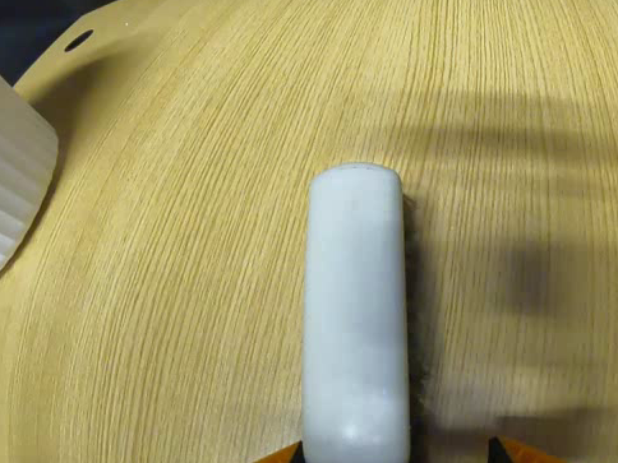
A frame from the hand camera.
- What's the camera depth reading for the broom @ [356, 313]? Answer in mm. Leave out the unit.
= 125
- What's the camera depth reading for pixel [504, 144]? Answer in mm. Leave out the unit.
= 182
- What's the camera depth reading for pixel [202, 232]? Answer in mm. Leave out the unit.
= 208
- What's the camera depth reading for pixel [416, 356]? Answer in mm. Leave out the unit.
= 151
- What's the camera depth reading for pixel [466, 41]? Answer in mm. Leave out the unit.
= 223
- What's the camera depth reading for pixel [370, 396]? Answer in mm. Leave out the unit.
= 114
- Work out how far pixel [208, 5] is from the camera's viewpoint. Answer in mm. Leave out the unit.
= 342
- Does pixel [350, 374] lie beyond 71 mm of the camera? Answer yes or no.
= Yes
